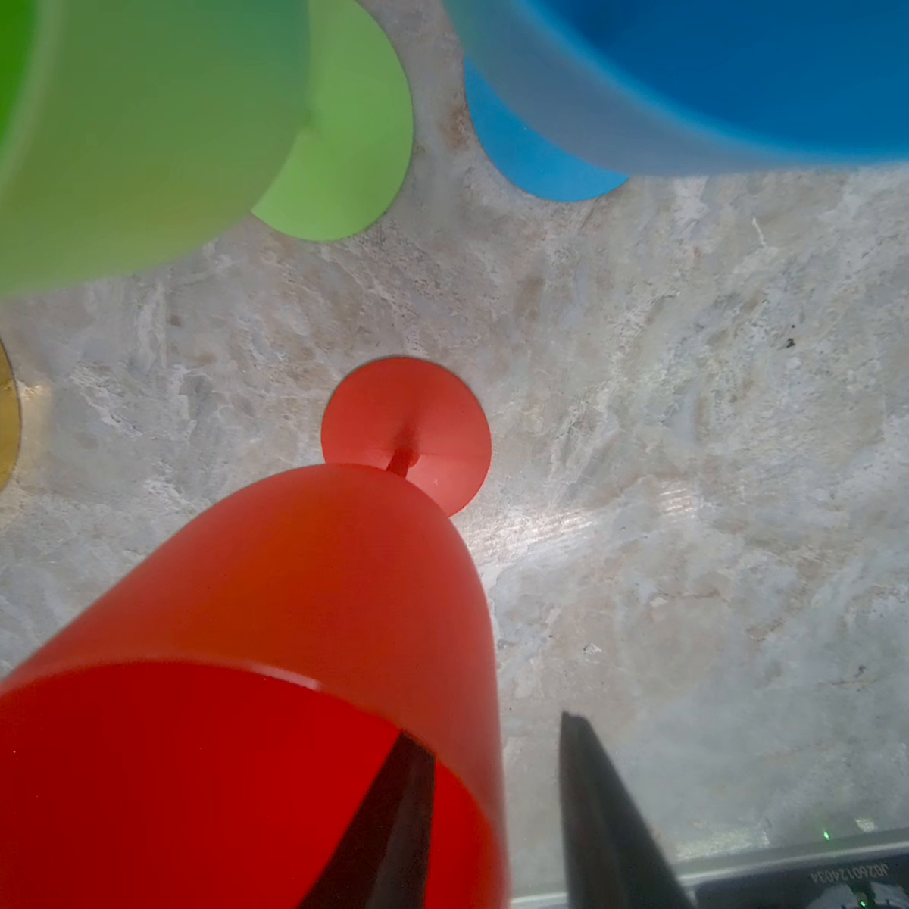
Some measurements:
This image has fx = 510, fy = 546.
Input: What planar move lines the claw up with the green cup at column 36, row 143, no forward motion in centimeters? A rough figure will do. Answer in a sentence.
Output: It needs 4 centimeters to the left and 9 centimeters up.
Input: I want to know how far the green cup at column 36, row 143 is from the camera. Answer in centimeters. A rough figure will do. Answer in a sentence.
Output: Its depth is about 4 centimeters.
